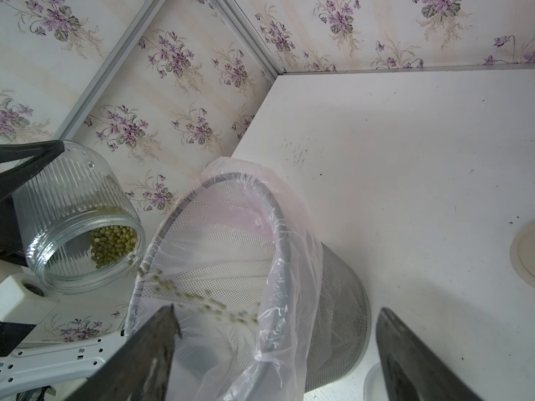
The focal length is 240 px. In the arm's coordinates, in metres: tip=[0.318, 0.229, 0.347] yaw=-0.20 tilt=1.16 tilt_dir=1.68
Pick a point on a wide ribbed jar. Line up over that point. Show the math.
Wide ribbed jar: pixel (72, 200)
Spot straight below the gripper: (422, 351)
Error right in the image ≈ -0.179 m
Error up in the image ≈ 0.091 m
Image right, in the arm's axes = (cos(yaw), sin(yaw)) = (cos(-0.20), sin(-0.20)) = (0.980, -0.199)
Image up, in the arm's axes = (-sin(yaw), cos(yaw)) = (0.199, 0.980)
Move = error right * image right + error up * image up = -0.179 * (0.980, -0.199) + 0.091 * (0.199, 0.980) = (-0.157, 0.125) m
Target = tip + move = (0.318, 0.229) + (-0.157, 0.125) = (0.161, 0.354) m
Distance to move = sqrt((-0.157)^2 + 0.125^2) = 0.201 m
Lined up before the move (within 0.02 m)? 0.201 >= 0.02, so no
